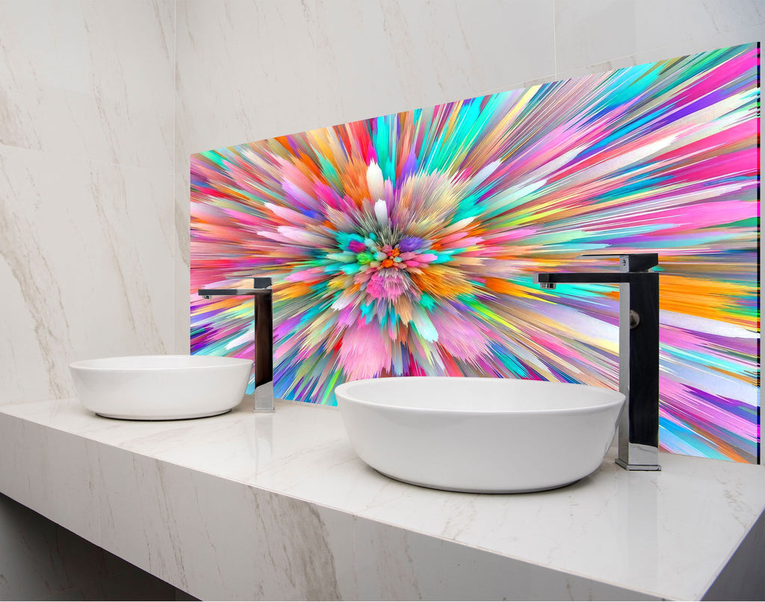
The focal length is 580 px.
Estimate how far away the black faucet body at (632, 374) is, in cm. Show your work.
Edges: (628, 252), (629, 470)
True size ≈ 36.1 cm
Size in pixels = √((629 - 628)² + (470 - 252)²) = 218 px
Distance = focal length × true size / size in pixels = 580 × 36.1 / 218 = 96.0 cm
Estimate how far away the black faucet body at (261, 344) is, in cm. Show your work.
Edges: (255, 277), (258, 412)
True size ≈ 34.2 cm
Size in pixels = √((258 - 255)² + (412 - 277)²) = 135 px
Distance = focal length × true size / size in pixels = 580 × 34.2 / 135 = 146.9 cm
